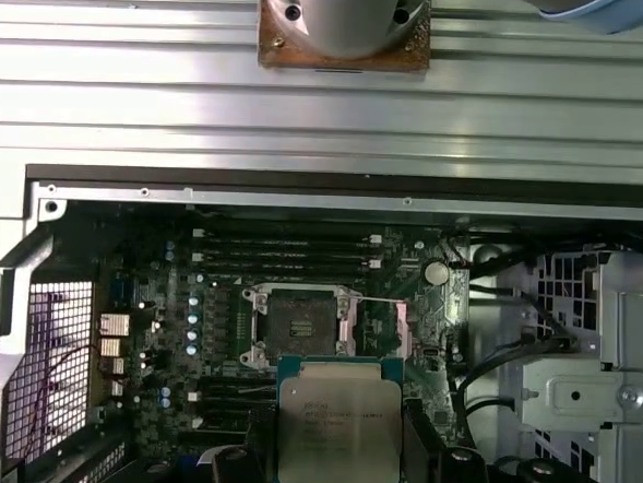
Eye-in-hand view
The scene depth at the cpu @ (340, 424) is 5.8 inches.
From the lens, the surface at (602, 287) is about 11.7 inches away.
Looking at the surface at (527, 218) and the surface at (510, 404), the camera sits closer to the surface at (527, 218).
Given the surface at (331, 174) and the surface at (452, 395), the farther one from the lens is the surface at (452, 395).
The surface at (610, 39) sits 16.3 inches from the camera.
The real-world distance between the cpu @ (340, 424) and the surface at (602, 287) is approximately 9.4 inches.
